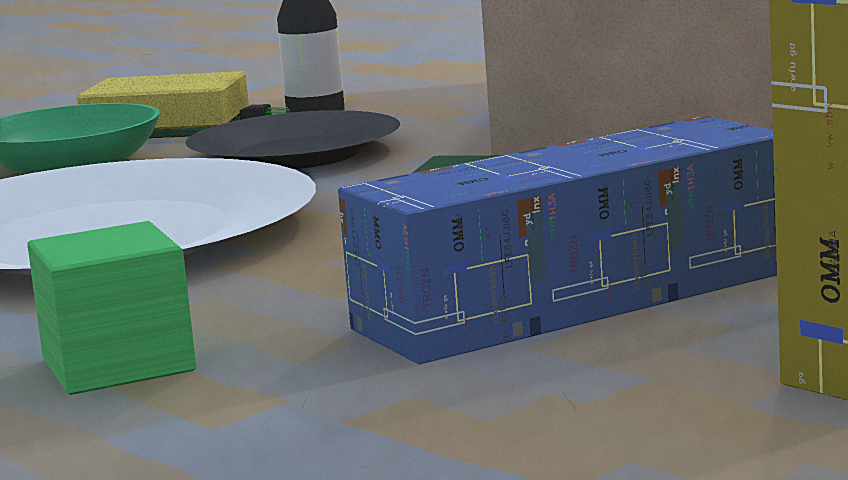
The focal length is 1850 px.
Of the sponge at (178, 99) and the plate at (147, 194), the one with the larger depth is the sponge.
In the comparison between the bowl at (70, 127) and the point at (825, 275), the closer to the camera is the point at (825, 275).
Looking through the camera, the point at (22, 273) is about 98.8 centimeters away.
The z-distance from the camera to the point at (578, 206) is 81.9 centimeters.
Seen from the camera, the point at (65, 422) lies at a depth of 75.9 centimeters.
The distance of the sponge at (178, 99) from the bowl at (70, 127) is about 7.9 centimeters.
The depth at the point at (105, 207) is 111.2 centimeters.
The point at (733, 165) has a depth from the camera of 85.6 centimeters.
